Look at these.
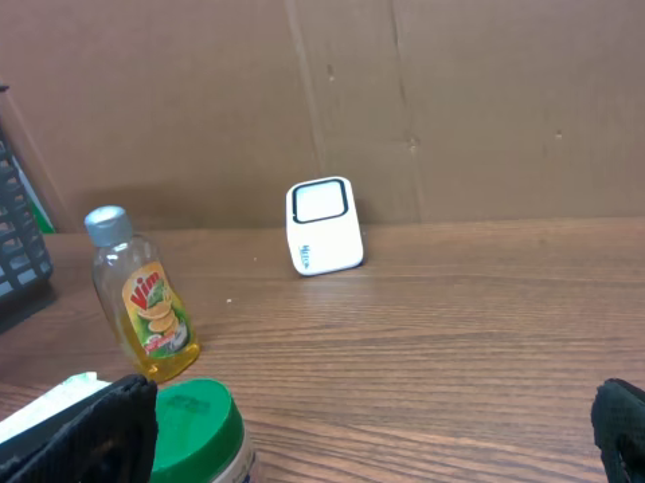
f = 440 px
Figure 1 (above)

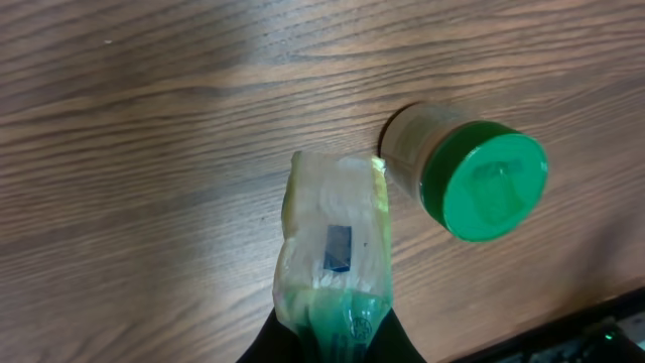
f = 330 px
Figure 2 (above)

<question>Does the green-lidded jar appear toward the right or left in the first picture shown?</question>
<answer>left</answer>
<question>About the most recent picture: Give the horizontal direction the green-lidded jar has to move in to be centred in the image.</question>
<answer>left</answer>
